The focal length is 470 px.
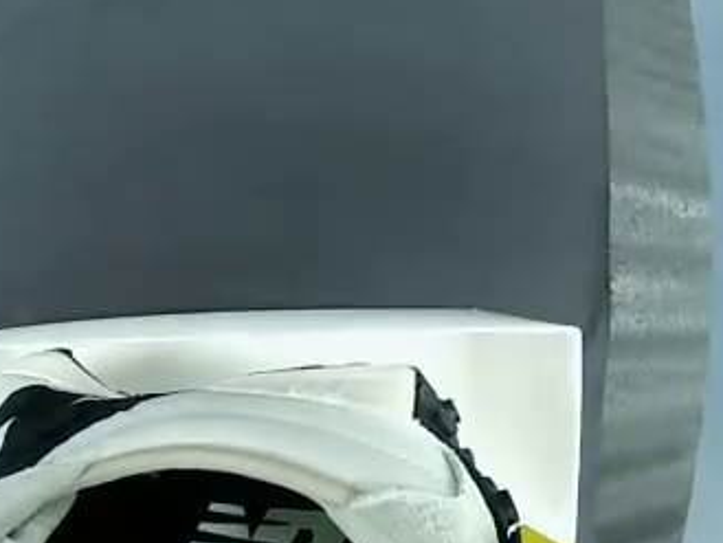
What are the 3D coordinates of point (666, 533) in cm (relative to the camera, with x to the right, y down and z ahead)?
(29.6, 26.0, 33.5)

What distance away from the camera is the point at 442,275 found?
1.056ft

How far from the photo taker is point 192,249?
30.9cm

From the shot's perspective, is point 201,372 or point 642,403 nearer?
point 201,372

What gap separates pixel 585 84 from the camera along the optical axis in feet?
1.113

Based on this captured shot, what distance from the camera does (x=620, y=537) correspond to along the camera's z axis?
0.330 metres

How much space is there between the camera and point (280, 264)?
12.33 inches

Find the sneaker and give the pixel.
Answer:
[234,517]

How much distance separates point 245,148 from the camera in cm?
31.5

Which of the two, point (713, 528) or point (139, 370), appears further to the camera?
point (713, 528)

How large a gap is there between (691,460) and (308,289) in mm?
390

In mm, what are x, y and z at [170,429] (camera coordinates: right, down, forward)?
(-42, 30, 89)

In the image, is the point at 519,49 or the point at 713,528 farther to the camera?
the point at 713,528

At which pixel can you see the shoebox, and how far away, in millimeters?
(539, 390), 179 millimeters

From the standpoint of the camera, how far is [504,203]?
328mm

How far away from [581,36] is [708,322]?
0.294 metres

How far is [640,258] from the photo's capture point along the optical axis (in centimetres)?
33.7

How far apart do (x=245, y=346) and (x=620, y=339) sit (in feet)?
0.991

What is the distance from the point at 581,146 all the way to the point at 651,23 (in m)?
0.184
